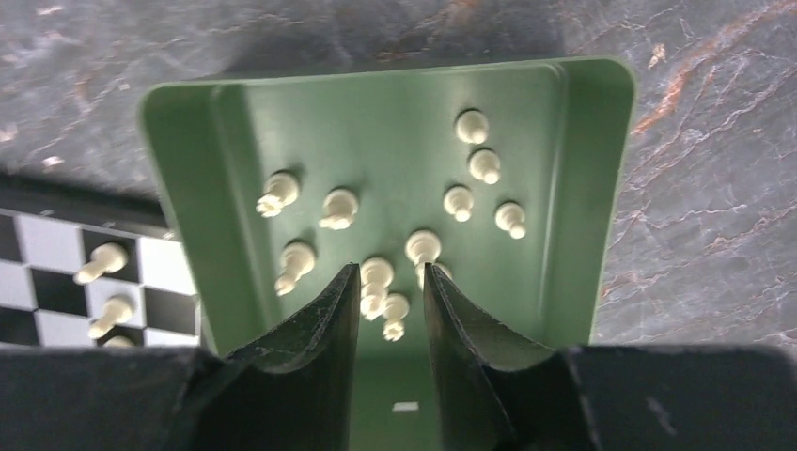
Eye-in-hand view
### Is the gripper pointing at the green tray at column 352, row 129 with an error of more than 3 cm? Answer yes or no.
No

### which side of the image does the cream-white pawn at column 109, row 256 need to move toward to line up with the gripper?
right

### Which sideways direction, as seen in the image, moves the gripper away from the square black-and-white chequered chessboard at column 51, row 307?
right

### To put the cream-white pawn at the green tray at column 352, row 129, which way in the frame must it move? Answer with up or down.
up

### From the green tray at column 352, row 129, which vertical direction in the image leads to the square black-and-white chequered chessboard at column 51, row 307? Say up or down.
down

